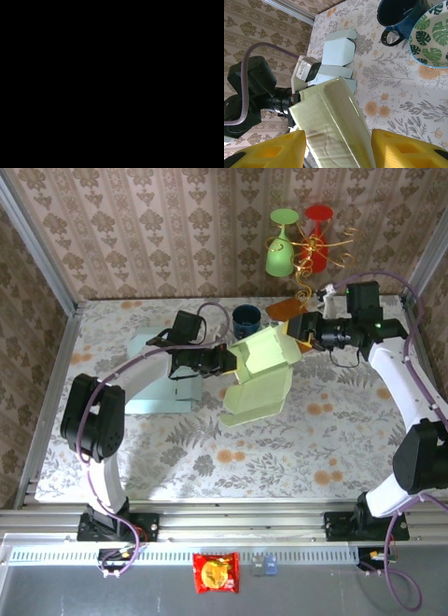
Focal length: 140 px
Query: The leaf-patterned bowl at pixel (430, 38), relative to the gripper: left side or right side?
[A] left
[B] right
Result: [B]
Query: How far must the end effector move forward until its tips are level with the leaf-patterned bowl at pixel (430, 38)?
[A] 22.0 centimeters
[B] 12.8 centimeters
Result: [A]
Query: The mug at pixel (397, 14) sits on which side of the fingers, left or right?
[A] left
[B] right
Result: [B]
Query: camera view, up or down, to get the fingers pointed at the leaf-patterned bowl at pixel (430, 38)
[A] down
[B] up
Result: [B]
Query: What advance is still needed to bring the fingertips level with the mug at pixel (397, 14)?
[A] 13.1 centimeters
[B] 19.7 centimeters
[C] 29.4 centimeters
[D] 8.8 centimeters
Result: [C]
